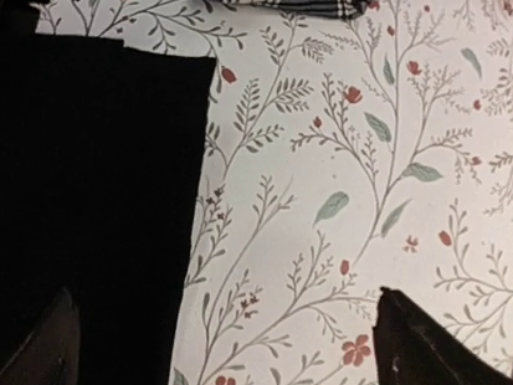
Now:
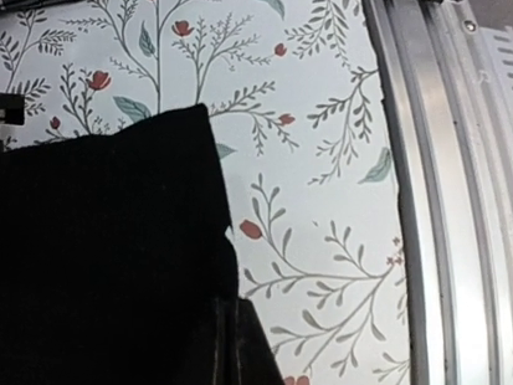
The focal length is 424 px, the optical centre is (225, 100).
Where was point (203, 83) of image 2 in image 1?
[426, 118]
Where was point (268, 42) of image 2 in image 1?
[470, 97]
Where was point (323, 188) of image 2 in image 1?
[491, 218]
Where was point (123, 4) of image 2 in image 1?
[370, 32]
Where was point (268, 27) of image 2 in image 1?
[471, 84]
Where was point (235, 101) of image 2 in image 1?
[446, 138]
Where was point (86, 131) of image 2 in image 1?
[342, 135]
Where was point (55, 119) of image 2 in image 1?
[317, 119]
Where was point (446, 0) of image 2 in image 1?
out of view
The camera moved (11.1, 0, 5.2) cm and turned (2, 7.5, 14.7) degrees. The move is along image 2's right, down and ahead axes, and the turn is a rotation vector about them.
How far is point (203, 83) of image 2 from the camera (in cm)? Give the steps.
Match in image 1: (426, 118)
Lens distortion: too large to triangulate
Estimated depth ≈ 22.2 cm
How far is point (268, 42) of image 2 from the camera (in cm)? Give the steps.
Match in image 1: (470, 97)
Lens distortion: too large to triangulate
Estimated depth ≈ 24.0 cm
